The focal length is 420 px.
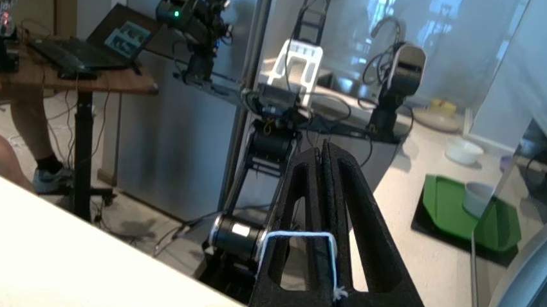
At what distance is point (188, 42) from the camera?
1.31 metres

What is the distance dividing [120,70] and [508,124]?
130.1cm

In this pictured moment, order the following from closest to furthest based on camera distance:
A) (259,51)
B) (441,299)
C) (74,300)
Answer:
(74,300) → (441,299) → (259,51)

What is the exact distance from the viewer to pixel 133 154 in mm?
1966

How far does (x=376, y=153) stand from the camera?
135.6cm

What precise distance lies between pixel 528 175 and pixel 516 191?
4.2 centimetres

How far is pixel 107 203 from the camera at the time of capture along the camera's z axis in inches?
76.32

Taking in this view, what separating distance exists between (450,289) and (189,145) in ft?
4.41

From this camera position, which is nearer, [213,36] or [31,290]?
[31,290]

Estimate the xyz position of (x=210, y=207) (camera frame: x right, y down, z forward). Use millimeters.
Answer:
(-282, 239, 1839)

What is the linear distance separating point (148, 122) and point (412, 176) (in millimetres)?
1243

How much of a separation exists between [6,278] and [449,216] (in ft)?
2.51

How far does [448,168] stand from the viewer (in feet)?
3.64

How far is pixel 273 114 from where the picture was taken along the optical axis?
121.5cm

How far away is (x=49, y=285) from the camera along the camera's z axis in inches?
19.07

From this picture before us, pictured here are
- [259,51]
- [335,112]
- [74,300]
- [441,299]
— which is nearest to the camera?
[74,300]

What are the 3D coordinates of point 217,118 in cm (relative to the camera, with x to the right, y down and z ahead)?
(-22.7, -14.1, 168.0)

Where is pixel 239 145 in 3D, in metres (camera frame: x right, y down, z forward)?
(-0.140, -0.033, 1.725)

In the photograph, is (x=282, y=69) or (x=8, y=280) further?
(x=282, y=69)

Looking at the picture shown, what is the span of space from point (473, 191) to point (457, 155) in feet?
1.03

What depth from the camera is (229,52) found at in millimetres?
1624

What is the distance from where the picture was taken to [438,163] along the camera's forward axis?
112.7 cm

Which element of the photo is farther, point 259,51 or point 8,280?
point 259,51
